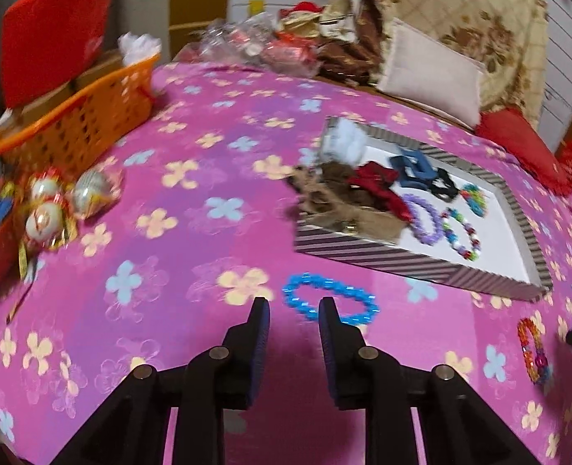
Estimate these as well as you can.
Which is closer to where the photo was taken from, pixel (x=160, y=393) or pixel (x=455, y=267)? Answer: pixel (x=160, y=393)
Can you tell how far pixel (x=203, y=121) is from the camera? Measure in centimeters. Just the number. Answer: 37.8
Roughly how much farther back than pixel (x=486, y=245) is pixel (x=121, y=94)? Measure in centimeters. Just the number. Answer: 3.9
